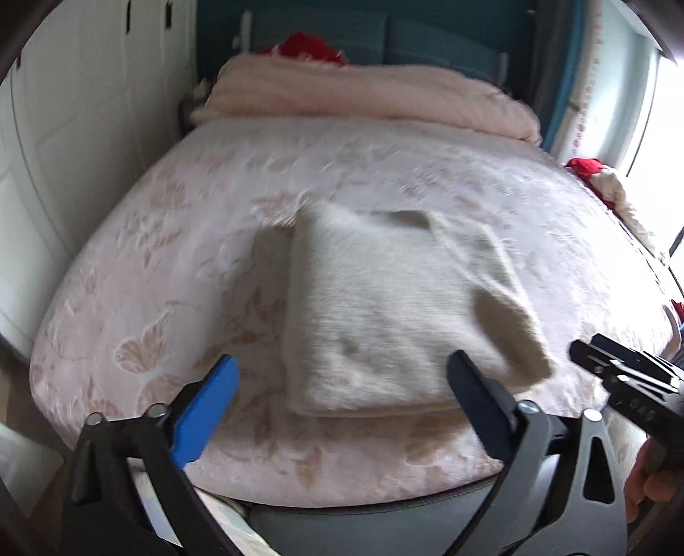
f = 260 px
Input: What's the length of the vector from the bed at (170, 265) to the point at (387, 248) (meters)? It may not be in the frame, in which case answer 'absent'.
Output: Around 0.285 metres, point to point.
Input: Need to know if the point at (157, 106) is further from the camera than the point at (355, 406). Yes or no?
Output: yes
